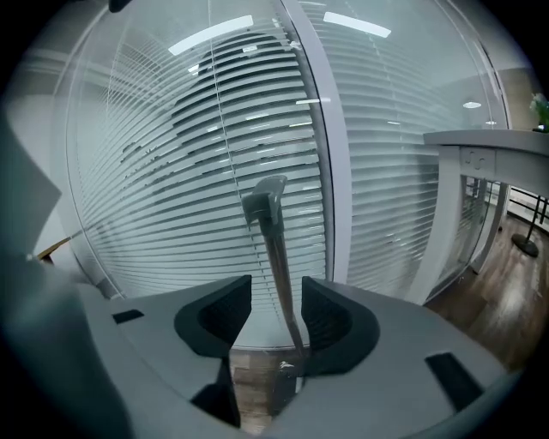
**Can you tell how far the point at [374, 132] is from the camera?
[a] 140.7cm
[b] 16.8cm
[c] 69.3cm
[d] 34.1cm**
b

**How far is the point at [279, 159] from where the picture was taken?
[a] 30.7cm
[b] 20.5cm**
b

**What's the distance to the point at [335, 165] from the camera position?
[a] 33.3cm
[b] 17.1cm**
b

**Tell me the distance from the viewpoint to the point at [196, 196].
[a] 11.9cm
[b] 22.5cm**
b

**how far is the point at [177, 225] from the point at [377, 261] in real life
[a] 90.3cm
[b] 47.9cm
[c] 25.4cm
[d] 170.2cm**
b

